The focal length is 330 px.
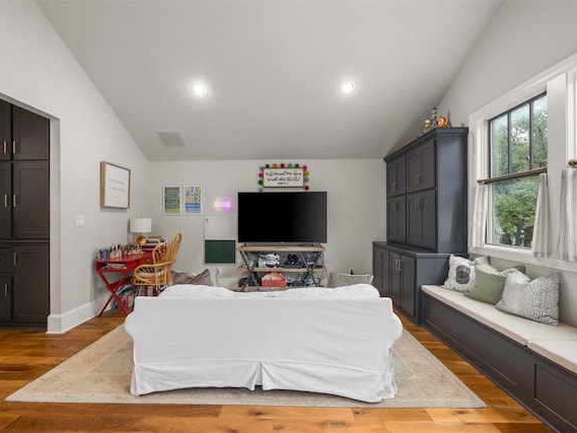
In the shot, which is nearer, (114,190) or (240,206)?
(114,190)

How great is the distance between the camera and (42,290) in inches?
138

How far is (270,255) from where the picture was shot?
17.3ft

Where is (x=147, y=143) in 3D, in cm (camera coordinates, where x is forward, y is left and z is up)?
(514, 221, 114)

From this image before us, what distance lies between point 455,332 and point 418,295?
0.71 m

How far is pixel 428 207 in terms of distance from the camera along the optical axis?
3816mm

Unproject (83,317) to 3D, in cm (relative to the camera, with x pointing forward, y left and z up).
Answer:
(374, 233, -115)

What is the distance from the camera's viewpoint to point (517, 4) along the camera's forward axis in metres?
2.95

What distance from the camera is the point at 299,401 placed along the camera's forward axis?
82.3 inches

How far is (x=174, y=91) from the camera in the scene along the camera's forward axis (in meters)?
4.24

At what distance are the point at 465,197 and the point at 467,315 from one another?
4.85 ft

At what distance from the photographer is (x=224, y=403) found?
2.07m

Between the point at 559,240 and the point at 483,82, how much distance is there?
1910 millimetres

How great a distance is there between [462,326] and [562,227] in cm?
108

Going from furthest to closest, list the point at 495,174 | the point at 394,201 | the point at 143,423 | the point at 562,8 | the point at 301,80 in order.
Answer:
the point at 394,201, the point at 301,80, the point at 495,174, the point at 562,8, the point at 143,423

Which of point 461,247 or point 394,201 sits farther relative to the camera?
point 394,201

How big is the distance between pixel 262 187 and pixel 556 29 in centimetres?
401

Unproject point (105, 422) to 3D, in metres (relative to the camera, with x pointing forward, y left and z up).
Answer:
(1.90, 1.06, -1.19)

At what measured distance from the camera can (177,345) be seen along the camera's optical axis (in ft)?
6.88

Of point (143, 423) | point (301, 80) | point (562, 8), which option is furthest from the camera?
point (301, 80)

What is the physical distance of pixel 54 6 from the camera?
324 cm

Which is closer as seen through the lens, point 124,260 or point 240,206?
point 124,260

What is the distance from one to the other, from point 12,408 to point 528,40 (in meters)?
4.71
